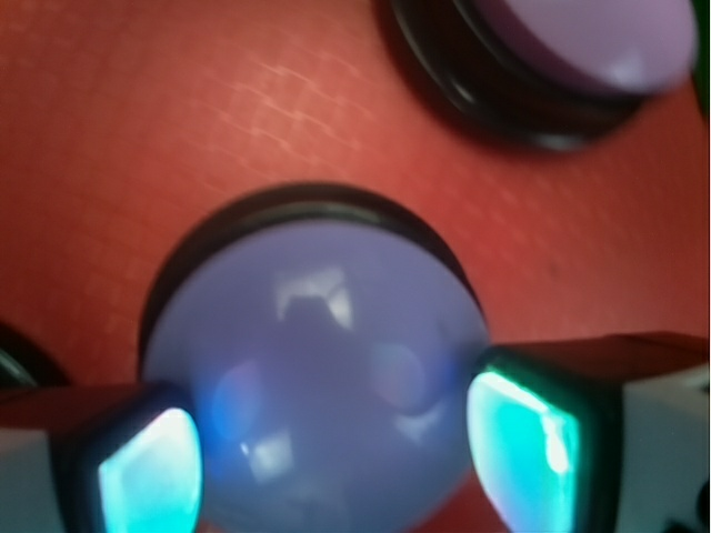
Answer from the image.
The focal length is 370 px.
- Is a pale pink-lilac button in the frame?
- Yes
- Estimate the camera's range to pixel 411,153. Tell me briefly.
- I'd estimate 9.9 cm.
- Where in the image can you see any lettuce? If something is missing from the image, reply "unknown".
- unknown
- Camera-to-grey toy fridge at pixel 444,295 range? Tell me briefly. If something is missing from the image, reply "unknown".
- unknown
